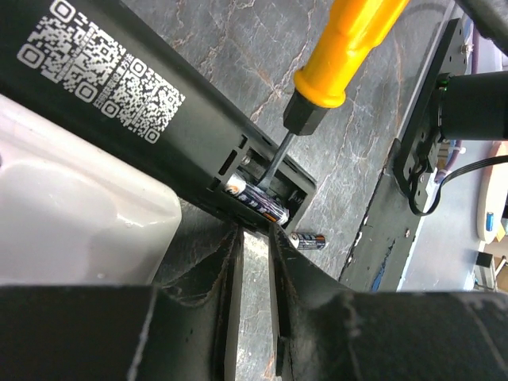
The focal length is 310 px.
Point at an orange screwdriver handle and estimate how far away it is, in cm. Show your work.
Pixel: (359, 25)
Endpoints: (324, 28), (366, 55)
Size in the image = sqrt((366 - 324)**2 + (55 - 28)**2) = 50 px
True size ~ 1.4 cm
Distance = focal length * true size / size in the image = 310 * 1.4 / 50 = 8.7 cm
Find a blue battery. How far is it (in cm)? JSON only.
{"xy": [249, 194], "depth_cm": 13.0}
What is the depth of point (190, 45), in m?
0.121
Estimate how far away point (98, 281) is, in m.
0.089
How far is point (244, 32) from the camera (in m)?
0.139
